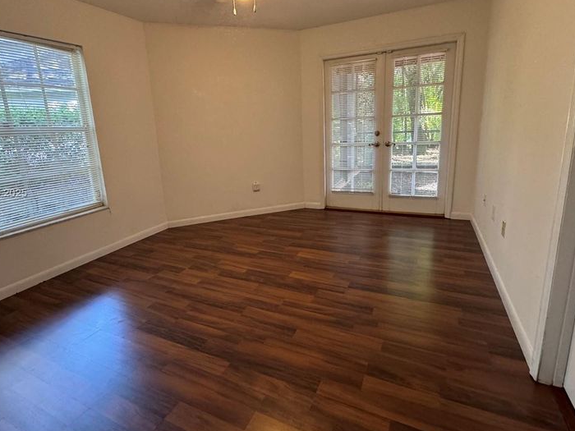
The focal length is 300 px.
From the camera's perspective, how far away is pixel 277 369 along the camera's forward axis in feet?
5.49

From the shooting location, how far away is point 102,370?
167 centimetres

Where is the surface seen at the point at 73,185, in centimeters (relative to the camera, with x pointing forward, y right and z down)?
(282, -214, -31)

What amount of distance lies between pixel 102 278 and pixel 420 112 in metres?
3.99

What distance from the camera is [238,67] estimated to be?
383 cm

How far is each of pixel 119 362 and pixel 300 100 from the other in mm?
3761

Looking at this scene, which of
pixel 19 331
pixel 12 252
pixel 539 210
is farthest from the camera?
pixel 12 252

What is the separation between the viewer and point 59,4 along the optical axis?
2446mm

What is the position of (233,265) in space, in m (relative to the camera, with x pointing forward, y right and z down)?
(2.87, -0.53, 0.46)

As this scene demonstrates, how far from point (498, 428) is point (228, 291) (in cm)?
171

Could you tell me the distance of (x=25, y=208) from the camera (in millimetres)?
2438

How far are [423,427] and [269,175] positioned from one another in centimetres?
348

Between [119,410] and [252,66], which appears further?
[252,66]

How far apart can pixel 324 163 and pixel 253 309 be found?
9.21 feet

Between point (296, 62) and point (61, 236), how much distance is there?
3.55 meters

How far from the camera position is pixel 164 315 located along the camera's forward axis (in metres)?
2.14

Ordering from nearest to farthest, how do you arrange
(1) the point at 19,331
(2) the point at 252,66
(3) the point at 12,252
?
(1) the point at 19,331 → (3) the point at 12,252 → (2) the point at 252,66

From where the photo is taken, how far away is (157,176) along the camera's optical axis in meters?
3.73

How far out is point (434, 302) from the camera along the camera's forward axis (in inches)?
88.6

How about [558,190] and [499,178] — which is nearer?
[558,190]

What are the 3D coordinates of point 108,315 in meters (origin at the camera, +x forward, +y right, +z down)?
(2.14, -1.31, 0.72)

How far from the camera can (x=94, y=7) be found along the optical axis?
2.74 meters

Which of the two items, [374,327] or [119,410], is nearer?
[119,410]
